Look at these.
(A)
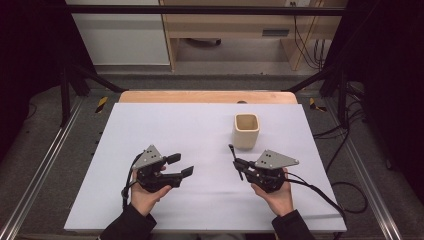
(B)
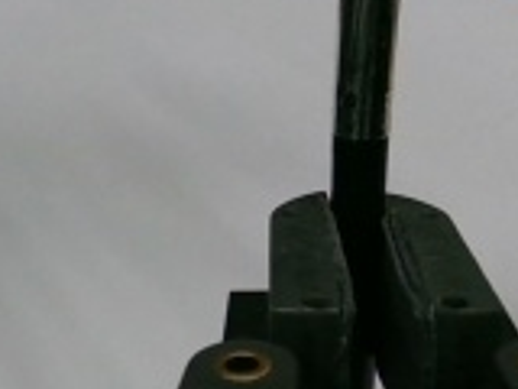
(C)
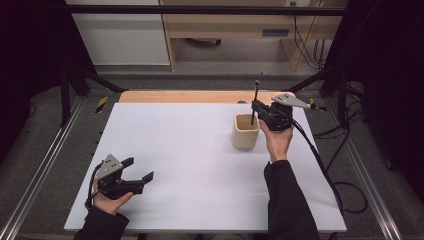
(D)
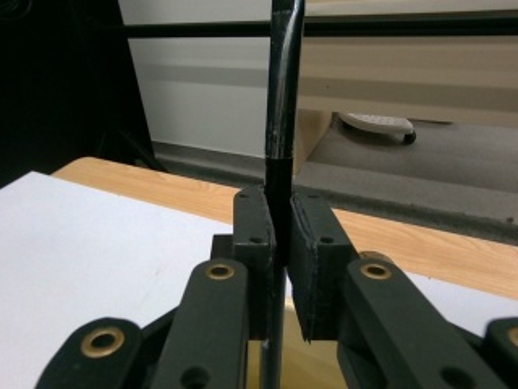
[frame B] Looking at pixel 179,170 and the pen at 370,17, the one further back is pixel 179,170.
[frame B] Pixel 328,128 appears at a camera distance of 361 mm.
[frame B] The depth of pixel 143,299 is 275 mm.
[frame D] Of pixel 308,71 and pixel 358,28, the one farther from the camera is pixel 308,71.
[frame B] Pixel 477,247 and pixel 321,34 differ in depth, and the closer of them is pixel 477,247.
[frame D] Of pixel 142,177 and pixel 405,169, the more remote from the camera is pixel 405,169.
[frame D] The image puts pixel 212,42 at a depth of 1389 mm.
